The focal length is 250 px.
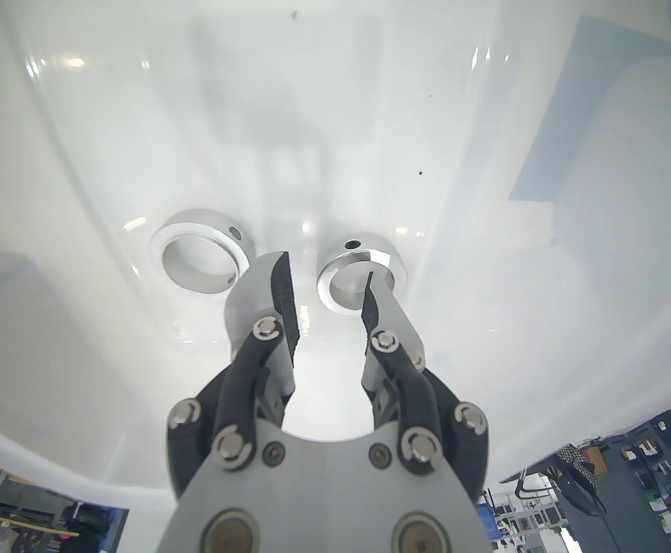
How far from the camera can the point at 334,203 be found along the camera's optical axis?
12.0 centimetres

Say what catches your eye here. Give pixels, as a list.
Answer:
- silver collar ring [199,256]

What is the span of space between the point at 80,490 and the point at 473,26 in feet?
0.818

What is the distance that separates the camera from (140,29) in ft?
0.253

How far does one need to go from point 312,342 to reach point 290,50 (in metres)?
0.164

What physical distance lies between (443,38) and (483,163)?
53 mm

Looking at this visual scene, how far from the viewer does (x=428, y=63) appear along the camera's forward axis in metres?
0.088

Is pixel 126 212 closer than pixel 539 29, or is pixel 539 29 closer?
pixel 539 29

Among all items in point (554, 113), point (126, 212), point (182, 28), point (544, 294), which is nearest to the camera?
point (182, 28)

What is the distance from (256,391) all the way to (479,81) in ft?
0.448

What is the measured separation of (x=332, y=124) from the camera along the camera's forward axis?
0.327 ft

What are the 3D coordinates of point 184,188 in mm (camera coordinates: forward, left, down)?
(113, 65, -42)

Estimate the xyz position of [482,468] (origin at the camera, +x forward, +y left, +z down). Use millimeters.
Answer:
(61, -40, 49)

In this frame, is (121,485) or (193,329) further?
(193,329)

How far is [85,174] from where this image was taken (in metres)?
0.107

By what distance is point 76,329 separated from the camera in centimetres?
17.0

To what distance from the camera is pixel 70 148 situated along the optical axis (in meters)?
0.100

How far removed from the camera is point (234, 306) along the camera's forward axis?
0.303 feet
